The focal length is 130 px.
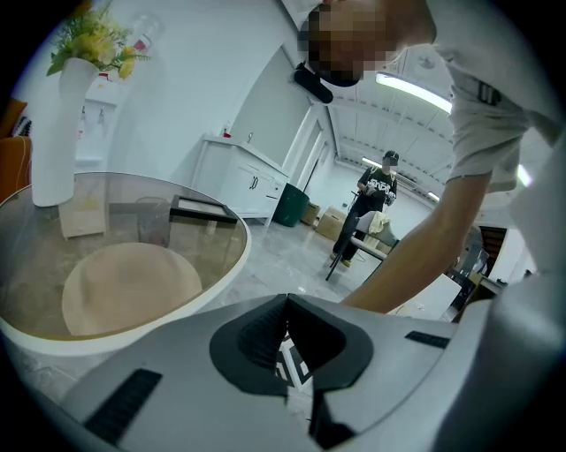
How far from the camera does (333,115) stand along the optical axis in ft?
8.229

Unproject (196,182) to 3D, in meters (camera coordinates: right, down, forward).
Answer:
(-0.811, -0.415, 1.074)

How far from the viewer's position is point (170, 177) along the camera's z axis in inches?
35.77

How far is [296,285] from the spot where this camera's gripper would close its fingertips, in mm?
874

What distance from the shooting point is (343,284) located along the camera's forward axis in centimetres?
116.2

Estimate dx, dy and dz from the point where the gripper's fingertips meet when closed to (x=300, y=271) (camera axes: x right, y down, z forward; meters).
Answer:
(0.124, 0.327, 0.995)

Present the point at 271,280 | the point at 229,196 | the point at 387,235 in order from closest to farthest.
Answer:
the point at 271,280
the point at 229,196
the point at 387,235

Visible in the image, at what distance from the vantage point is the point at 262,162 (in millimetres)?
1156

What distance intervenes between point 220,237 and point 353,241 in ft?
3.523

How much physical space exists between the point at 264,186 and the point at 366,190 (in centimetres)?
125.0

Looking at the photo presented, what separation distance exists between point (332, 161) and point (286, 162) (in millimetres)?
2780

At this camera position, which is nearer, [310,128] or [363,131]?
[310,128]

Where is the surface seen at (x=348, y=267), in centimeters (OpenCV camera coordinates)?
(84.2, 53.5, 164.8)

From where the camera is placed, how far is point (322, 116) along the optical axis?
258.4 cm

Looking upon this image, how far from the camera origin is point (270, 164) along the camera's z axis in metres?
1.237

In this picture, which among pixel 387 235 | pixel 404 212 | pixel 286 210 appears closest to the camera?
pixel 387 235

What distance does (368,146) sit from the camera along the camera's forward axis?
326.1cm

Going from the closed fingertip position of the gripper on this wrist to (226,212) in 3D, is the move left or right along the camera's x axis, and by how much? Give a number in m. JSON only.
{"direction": "left", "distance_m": 0.163}

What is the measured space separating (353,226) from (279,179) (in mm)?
979

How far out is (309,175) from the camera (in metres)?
3.622

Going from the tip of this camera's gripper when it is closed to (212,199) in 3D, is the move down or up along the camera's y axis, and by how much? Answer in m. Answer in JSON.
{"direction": "up", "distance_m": 0.153}

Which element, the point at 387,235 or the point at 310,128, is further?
the point at 310,128

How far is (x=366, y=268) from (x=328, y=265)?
3.019 ft

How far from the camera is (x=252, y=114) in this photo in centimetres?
133.3

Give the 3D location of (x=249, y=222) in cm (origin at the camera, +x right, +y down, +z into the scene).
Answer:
(-46.0, -6.6, 173.2)

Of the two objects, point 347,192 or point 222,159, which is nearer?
point 222,159

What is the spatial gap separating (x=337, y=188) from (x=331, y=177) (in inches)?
17.87
